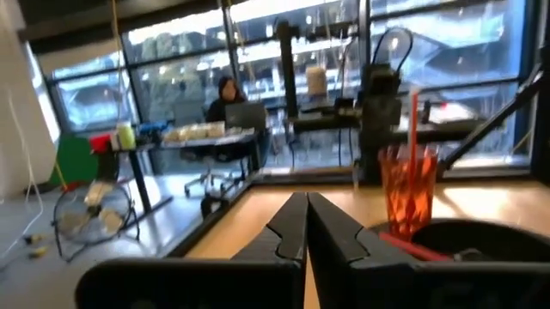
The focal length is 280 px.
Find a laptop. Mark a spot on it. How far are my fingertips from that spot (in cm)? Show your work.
Where the fingertips would meet: at (303, 205), depth ≈ 11.0 cm
Laptop: at (245, 115), depth ≈ 247.6 cm
Ahead = object depth − fingertip depth = 247.6 − 11.0 = 236.6 cm
Right of the fingertips ≈ -29.7 cm
Down from the fingertips ≈ -39.1 cm
Distance = √(ahead² + right² + down²) = √(236.6² + (-29.7)² + (-39.1)²) = 241.6 cm
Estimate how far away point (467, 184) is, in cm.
67.1
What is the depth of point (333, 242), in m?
0.07
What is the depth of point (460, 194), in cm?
63.1
